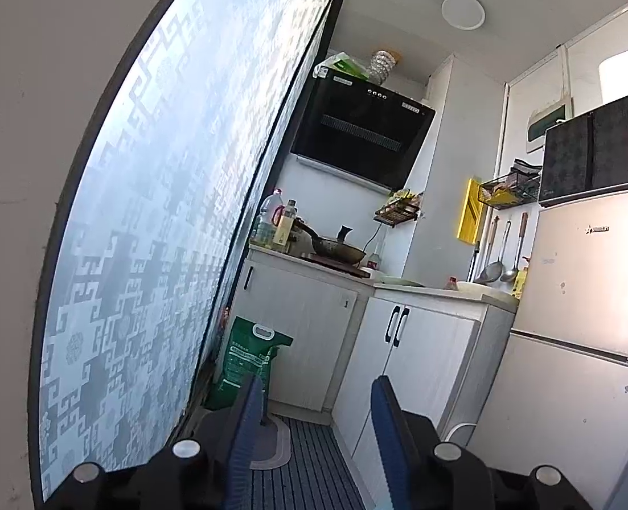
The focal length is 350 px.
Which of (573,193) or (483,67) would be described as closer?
(573,193)

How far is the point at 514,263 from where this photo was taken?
1.371m

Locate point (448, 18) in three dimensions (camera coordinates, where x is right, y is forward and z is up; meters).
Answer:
(0.703, 1.459, 1.291)

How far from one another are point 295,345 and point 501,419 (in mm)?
1054

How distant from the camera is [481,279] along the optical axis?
5.027ft

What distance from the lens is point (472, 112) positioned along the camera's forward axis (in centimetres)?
174.1

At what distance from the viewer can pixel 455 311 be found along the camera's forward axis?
2.766 feet

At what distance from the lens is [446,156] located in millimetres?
1697

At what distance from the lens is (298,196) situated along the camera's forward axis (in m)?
2.061

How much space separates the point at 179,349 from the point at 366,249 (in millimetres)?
1525

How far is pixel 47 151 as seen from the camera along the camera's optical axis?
0.330ft

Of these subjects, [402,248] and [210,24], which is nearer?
[210,24]

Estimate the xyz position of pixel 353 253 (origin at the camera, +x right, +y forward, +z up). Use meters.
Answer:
(0.209, 1.836, 0.009)

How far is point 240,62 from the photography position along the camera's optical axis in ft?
1.490

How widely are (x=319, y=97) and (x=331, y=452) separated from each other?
5.978ft

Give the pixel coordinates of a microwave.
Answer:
(615, 145)

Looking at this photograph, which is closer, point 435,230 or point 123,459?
point 123,459

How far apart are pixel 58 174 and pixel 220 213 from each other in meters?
0.622

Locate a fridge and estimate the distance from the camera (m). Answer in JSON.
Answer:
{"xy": [599, 350], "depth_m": 0.420}
